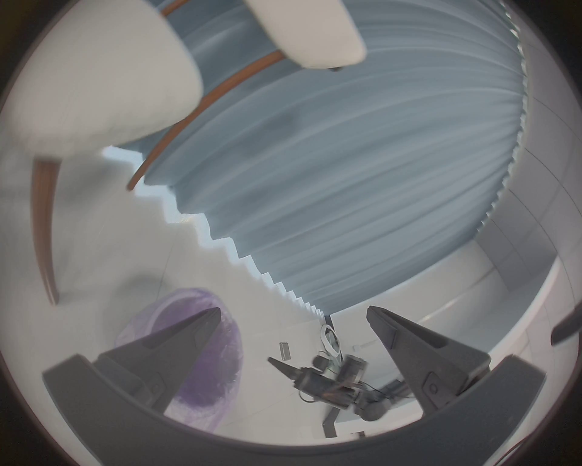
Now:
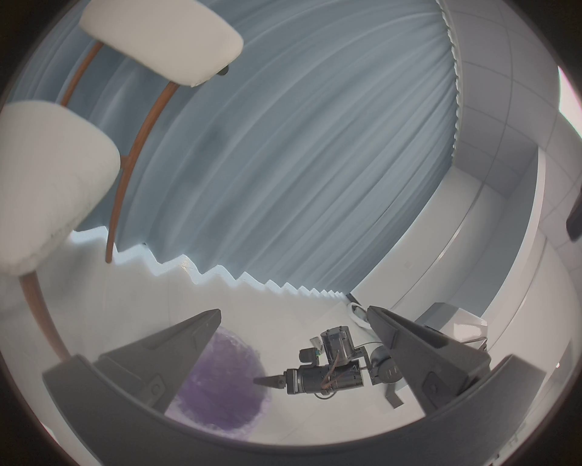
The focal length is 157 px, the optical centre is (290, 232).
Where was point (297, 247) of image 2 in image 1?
[308, 254]
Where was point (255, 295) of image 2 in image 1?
[250, 280]
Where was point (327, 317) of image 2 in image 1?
[302, 328]
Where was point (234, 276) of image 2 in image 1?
[238, 255]
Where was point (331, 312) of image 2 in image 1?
[306, 325]
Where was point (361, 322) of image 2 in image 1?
[329, 347]
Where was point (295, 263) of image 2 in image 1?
[298, 267]
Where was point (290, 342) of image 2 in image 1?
[263, 338]
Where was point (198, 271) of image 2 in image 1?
[209, 235]
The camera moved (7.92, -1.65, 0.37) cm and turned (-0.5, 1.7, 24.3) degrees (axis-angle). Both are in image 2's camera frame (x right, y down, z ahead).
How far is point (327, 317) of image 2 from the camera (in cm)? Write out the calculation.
Match in image 1: (302, 328)
Lens distortion: too large to triangulate
Depth ≈ 126.4 cm
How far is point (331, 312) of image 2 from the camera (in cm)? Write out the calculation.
Match in image 1: (306, 325)
Lens distortion: too large to triangulate
Depth ≈ 138.2 cm
